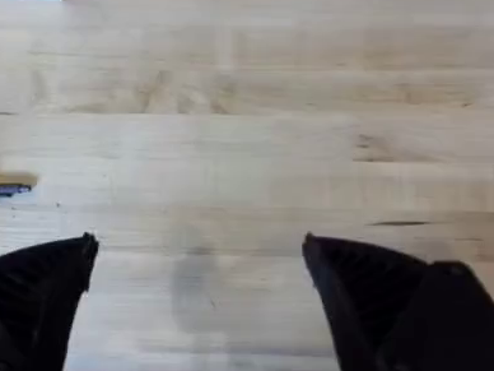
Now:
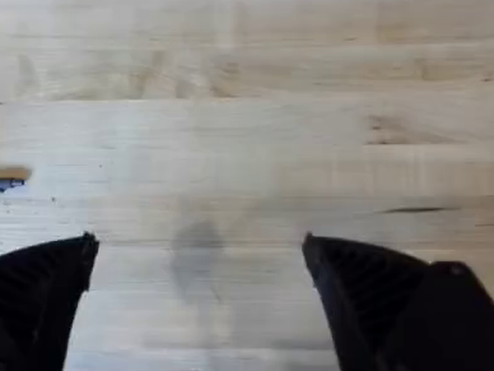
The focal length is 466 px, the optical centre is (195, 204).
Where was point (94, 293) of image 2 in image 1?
[94, 297]
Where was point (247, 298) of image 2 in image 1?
[241, 304]
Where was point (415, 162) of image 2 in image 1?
[400, 178]
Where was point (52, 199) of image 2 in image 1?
[57, 205]
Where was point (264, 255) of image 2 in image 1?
[258, 263]
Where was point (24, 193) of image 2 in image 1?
[31, 198]
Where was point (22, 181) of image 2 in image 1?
[29, 187]
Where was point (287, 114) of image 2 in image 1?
[281, 131]
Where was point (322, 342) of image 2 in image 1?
[316, 348]
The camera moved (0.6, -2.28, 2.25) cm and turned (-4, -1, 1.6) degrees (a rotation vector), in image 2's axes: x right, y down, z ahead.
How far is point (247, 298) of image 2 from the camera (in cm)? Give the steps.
Same point in image 1: (241, 304)
Lens distortion: small
Without the rotation = (241, 304) rotated by (4, 1, -1.6) degrees = (251, 269)
Parallax in y = 269 - 298 = -29 px
Pixels from centre = 269 - 204 = 65 px
Depth = (focal length × move down - pixels from centre × move ahead) / parallax = (466 × (-2.28) - 65 × 2.25) / (-29) = (-1062.48 - 146.25) / (-29) = -1208.73 / (-29) = 41.7 cm
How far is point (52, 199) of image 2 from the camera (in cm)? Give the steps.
Same point in image 1: (57, 205)
Lens distortion: small
Without the rotation = (57, 205) rotated by (4, 1, -1.6) degrees = (65, 176)
Parallax in y = 176 - 199 = -23 px
Pixels from centre = 176 - 204 = -28 px
Depth = (focal length × move down - pixels from centre × move ahead) / parallax = (466 × (-2.28) - (-28) × 2.25) / (-23) = (-1062.48 - (-63)) / (-23) = -999.48 / (-23) = 43.5 cm
